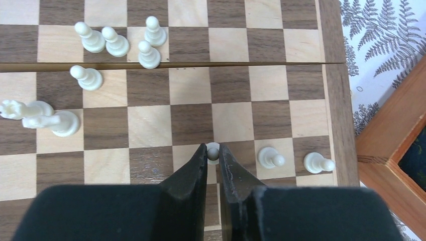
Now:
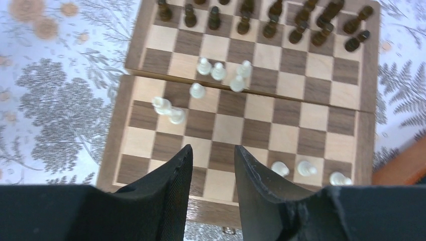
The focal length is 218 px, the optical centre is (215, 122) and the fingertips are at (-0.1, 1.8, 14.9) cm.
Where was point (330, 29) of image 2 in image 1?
out of view
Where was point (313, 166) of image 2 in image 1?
[280, 152]
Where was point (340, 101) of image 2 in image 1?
[299, 54]
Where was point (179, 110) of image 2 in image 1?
[57, 115]
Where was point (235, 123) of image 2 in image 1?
[158, 115]
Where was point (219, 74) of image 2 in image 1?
[116, 45]
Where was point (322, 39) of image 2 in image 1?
out of view
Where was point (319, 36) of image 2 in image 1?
out of view
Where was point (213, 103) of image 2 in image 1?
[119, 93]
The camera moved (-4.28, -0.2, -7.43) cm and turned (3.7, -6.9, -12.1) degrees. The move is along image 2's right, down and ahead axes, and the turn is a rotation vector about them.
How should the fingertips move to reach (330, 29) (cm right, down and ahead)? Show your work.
In image 1: out of view, so can't triangulate
Depth ≈ 22.8 cm
Right of the camera ≈ 12.2 cm
Down from the camera ≈ -9.9 cm
From the fingertips = (right, down, depth) − fingertips = (12.2, -9.9, 22.8) − (-0.1, 1.8, 14.9) = (12.3, -11.7, 7.9) cm
Between the fingers? no
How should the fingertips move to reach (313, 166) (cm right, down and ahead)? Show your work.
In image 1: (280, 152)
Lens distortion: small
With the camera's turn undone = (280, 152) rotated by (-3.7, 6.9, 12.1) degrees = (301, 185)
Disparity in y = 185 − 166 = 19 px
Pixels from centre = 185 − 122 = 63 px
Depth = (focal length × move down − pixels from centre × move ahead) ÷ disparity = (218 × (-0.2) − 63 × (-7.43)) ÷ 19 = (-43.6 − (-468.09)) ÷ 19 = 424.49 ÷ 19 = 22.3 cm
Right of the camera ≈ 10.2 cm
Down from the camera ≈ 4.5 cm
From the fingertips = (right, down, depth) − fingertips = (10.2, 4.5, 22.3) − (-0.1, 1.8, 14.9) = (10.3, 2.7, 7.4) cm
Between the fingers? no
